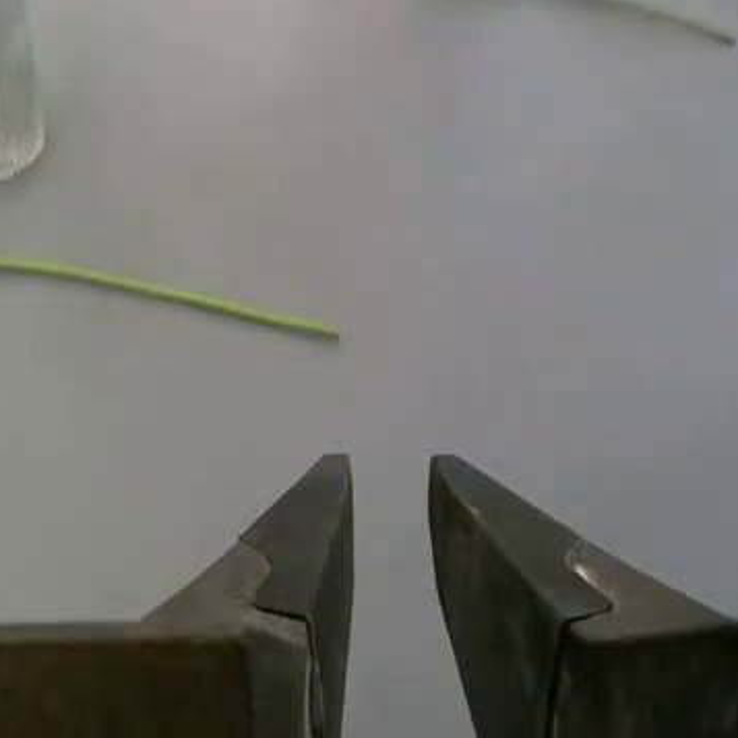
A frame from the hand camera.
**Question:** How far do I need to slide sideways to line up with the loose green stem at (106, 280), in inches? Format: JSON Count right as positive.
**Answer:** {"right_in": -4.1}

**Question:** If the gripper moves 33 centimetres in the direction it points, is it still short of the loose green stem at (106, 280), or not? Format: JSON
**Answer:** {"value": false}

